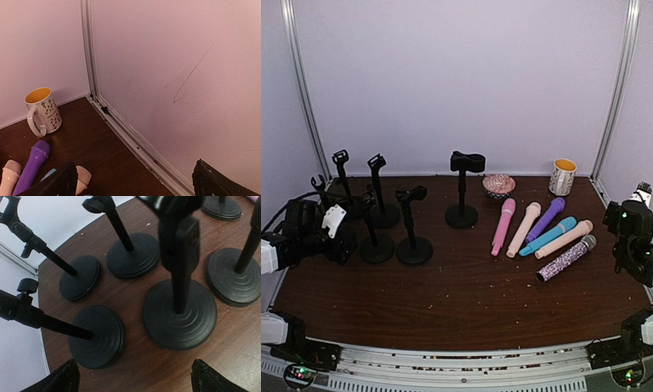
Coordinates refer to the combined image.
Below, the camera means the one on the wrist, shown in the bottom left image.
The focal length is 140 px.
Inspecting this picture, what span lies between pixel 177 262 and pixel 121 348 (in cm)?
16.0

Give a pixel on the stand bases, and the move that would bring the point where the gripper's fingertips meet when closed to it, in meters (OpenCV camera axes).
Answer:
(179, 314), offset (0.062, -0.030, 0.089)

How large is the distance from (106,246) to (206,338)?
281 millimetres

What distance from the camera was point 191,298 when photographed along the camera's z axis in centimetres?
18.7

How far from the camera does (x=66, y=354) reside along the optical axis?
234 millimetres

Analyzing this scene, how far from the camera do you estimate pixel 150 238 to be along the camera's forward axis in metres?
0.257

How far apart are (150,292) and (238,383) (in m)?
0.198

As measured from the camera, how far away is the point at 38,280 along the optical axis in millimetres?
366

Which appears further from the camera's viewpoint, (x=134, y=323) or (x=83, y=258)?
(x=83, y=258)

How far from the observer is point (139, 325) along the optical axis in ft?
0.699

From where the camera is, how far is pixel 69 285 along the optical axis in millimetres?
276

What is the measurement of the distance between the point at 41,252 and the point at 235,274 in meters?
0.323

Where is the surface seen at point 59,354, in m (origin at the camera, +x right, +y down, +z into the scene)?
(-0.151, 0.115, 0.238)

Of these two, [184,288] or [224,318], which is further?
[224,318]

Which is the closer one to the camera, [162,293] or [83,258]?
[162,293]

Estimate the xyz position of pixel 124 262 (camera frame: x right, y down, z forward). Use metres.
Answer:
(-0.018, -0.065, 0.249)

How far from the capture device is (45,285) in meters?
0.339

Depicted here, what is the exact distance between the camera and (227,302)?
0.176 m
